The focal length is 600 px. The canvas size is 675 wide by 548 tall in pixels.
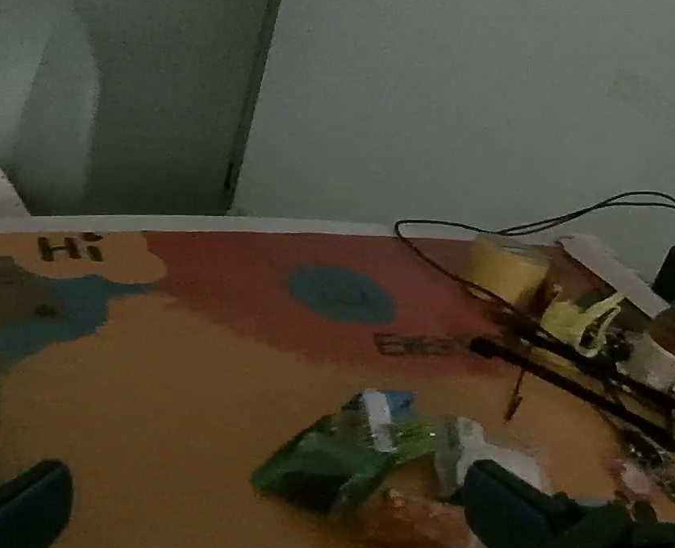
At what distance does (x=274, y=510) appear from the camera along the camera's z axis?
0.927ft

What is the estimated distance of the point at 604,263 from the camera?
0.765m

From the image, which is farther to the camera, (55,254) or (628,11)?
(628,11)

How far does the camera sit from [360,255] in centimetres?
58.6

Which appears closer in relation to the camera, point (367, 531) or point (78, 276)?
point (367, 531)

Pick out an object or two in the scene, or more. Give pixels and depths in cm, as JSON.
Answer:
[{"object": "blue-white packet", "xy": [381, 412], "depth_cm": 33.9}, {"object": "green packet", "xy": [324, 460], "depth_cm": 28.4}, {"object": "orange packet", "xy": [405, 521], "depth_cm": 27.2}]

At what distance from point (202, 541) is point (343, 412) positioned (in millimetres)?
130

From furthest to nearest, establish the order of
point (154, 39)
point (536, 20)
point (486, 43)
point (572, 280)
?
point (154, 39) → point (486, 43) → point (536, 20) → point (572, 280)

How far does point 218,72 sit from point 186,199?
1.584ft

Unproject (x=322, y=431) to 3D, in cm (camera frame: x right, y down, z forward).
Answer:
(-0.7, 8.1, 30.2)

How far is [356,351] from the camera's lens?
0.433 meters

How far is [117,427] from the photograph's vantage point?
0.298 metres

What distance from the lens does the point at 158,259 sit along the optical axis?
1.534ft

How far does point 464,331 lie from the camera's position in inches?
20.09

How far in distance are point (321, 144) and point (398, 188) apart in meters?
0.381

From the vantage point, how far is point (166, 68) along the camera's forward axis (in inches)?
72.40

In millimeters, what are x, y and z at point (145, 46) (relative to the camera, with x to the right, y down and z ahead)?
(-597, -745, 1768)

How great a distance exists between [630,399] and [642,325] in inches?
8.49
